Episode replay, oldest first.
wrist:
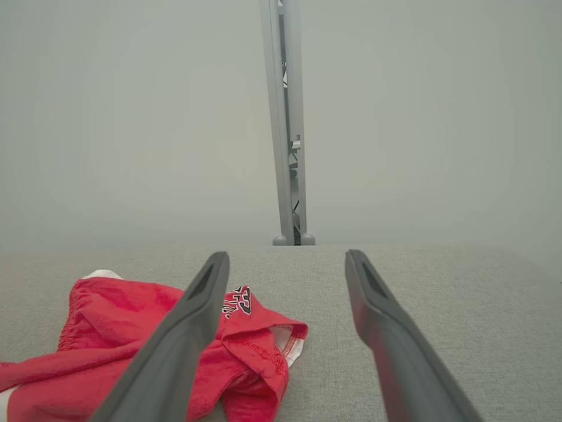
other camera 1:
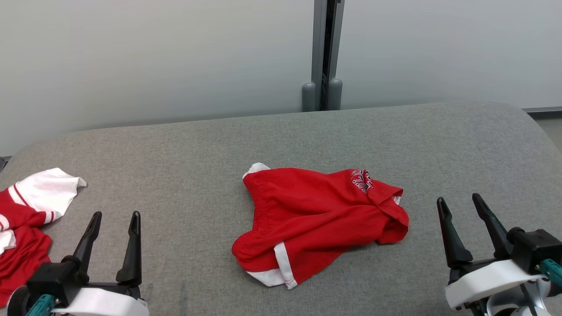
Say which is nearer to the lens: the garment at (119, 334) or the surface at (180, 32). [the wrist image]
the garment at (119, 334)
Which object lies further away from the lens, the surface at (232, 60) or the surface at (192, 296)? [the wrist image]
the surface at (232, 60)
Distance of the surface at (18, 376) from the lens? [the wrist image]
19 centimeters
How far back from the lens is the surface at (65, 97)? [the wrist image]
69 centimeters
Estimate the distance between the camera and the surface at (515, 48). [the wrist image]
58 centimeters
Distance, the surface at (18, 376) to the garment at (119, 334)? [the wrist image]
7 centimeters
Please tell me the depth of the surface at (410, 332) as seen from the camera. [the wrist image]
7 centimeters
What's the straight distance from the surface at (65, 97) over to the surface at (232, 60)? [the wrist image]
41 centimeters
